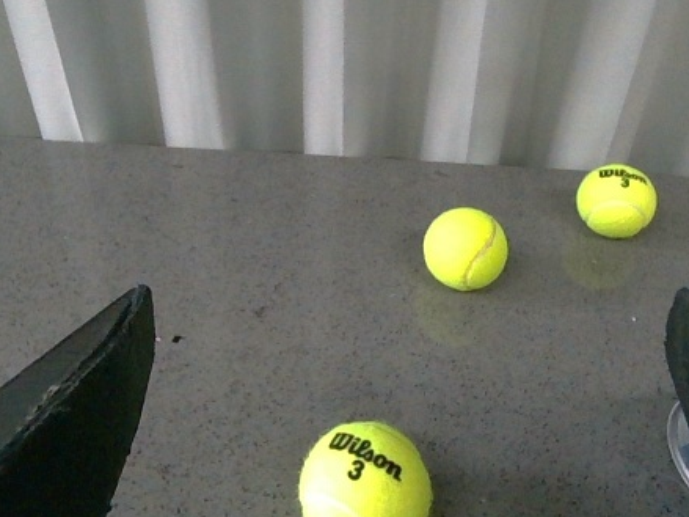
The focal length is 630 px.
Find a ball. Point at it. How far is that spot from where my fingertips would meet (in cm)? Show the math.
Where the fingertips would meet: at (402, 314), depth ≈ 10.2 cm
Ball: at (364, 487), depth ≈ 30.0 cm
Forward = object depth − fingertip depth = 30.0 − 10.2 = 19.8 cm
Right of the fingertips ≈ -0.1 cm
Down from the fingertips ≈ 12.5 cm
Straight-line distance = √(forward² + right² + down²) = √(19.8² + (-0.1)² + 12.5²) = 23.4 cm
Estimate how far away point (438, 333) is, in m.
0.47
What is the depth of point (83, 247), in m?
0.54
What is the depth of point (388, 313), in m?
0.48
